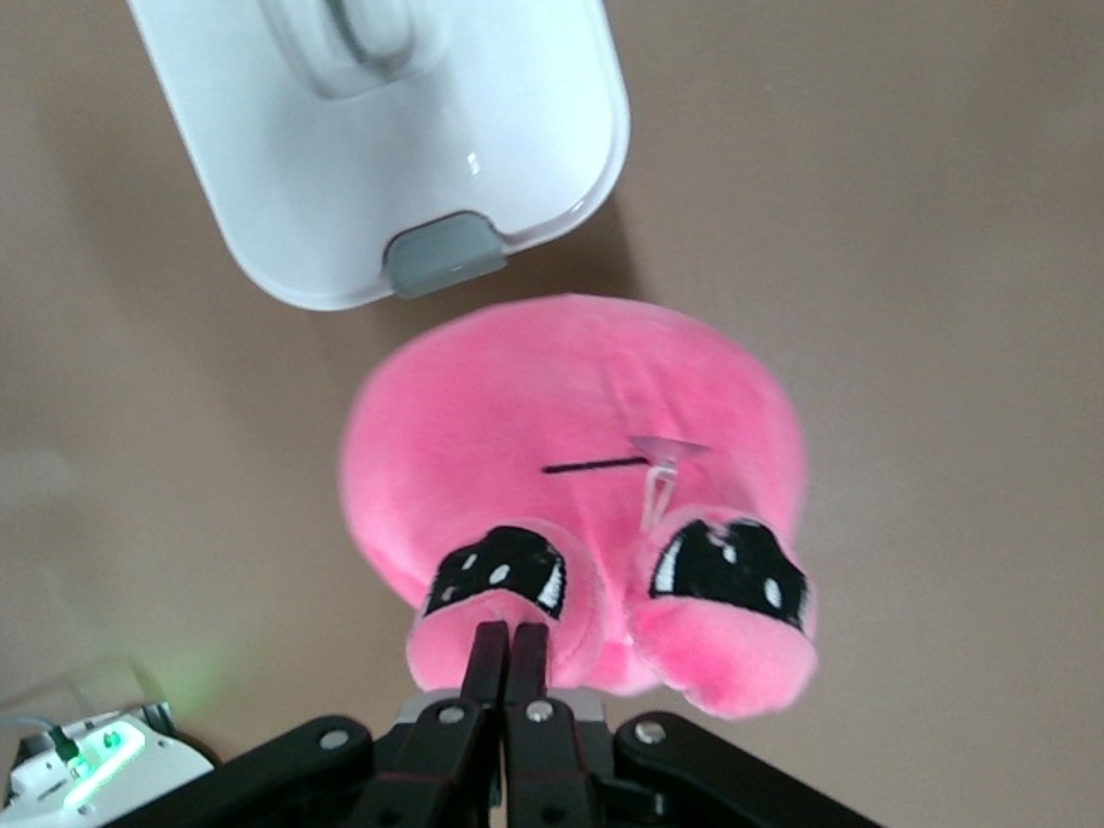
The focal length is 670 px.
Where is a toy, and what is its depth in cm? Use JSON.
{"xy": [573, 464], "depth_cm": 21.5}
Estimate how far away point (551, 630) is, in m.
0.158
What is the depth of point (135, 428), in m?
0.574
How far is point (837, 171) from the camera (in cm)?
47.7
